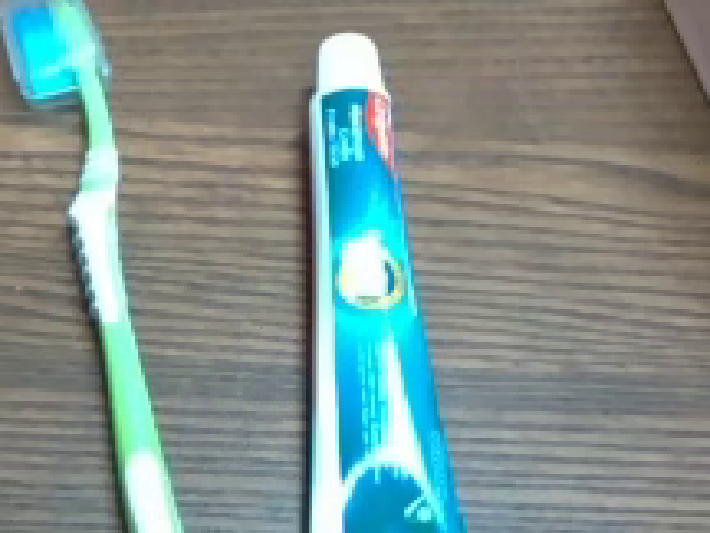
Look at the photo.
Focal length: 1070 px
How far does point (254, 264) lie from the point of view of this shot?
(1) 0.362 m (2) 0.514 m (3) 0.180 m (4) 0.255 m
4
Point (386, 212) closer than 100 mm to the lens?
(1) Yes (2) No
2
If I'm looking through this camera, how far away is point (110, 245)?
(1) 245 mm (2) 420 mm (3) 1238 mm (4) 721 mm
1
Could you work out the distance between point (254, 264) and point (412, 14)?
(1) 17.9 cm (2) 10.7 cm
2
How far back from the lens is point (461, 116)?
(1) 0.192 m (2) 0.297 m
2
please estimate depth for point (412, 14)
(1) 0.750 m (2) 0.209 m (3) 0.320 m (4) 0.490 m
3
